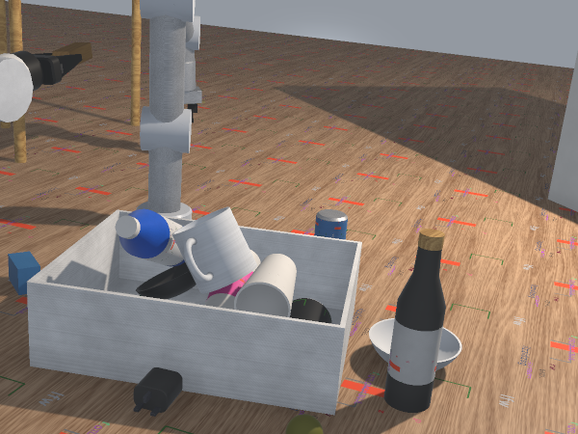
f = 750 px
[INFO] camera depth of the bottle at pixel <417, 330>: 90 centimetres
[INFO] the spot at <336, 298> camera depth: 119 centimetres
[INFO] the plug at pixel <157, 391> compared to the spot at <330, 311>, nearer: The plug at pixel <157, 391>
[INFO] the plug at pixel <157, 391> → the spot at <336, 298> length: 39 centimetres
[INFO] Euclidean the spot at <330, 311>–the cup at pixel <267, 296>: 17 centimetres
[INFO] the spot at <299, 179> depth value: 190 centimetres
